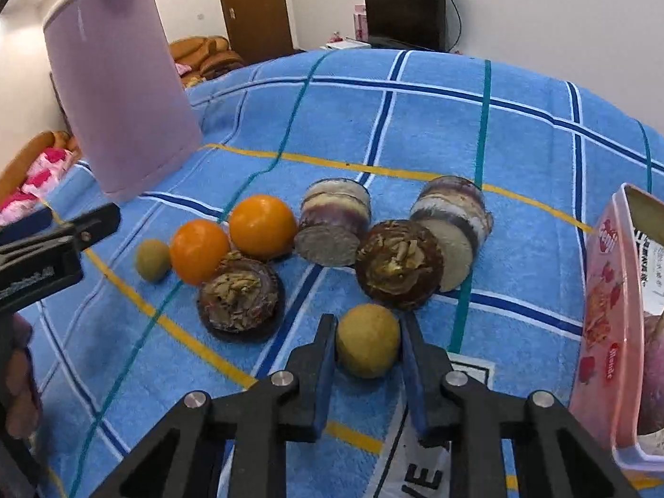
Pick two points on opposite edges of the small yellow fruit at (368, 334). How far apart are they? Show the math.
Physical size: about 3.0 cm
Edges: (368, 303), (368, 379)
Size in pixels = 379 - 303 = 76 px
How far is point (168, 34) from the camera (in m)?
2.333
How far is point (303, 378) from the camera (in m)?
0.081
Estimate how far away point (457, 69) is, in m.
0.204
